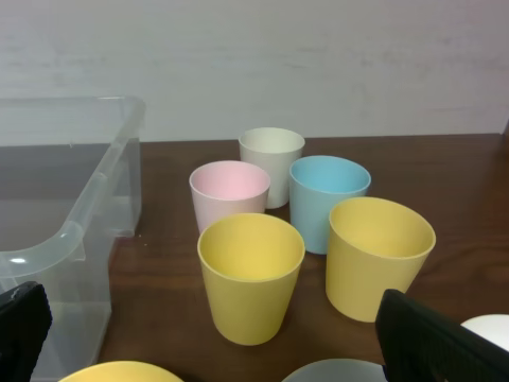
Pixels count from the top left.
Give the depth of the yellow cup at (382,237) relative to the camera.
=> Depth: 29.6 centimetres.
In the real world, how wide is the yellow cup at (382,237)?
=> Roughly 6.5 centimetres.
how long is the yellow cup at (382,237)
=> Looks like 10.0 centimetres.
